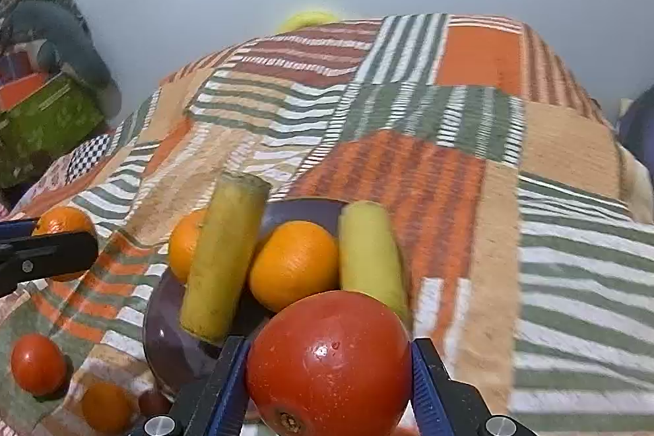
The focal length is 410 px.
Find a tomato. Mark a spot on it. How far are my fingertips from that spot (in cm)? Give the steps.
Where the fingertips would meet: at (329, 363), depth ≈ 12.9 cm
Tomato: at (328, 371), depth ≈ 9.2 cm
Ahead = object depth − fingertip depth = 9.2 − 12.9 = -3.7 cm
Right of the fingertips ≈ 0.0 cm
Down from the fingertips ≈ -0.8 cm
Straight-line distance = √(ahead² + right² + down²) = √((-3.7)² + 0.0² + (-0.8)²) = 3.8 cm
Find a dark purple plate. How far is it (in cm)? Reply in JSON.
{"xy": [178, 356], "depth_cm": 26.4}
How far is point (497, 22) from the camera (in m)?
0.541
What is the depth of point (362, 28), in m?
0.576
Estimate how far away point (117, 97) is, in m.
1.510
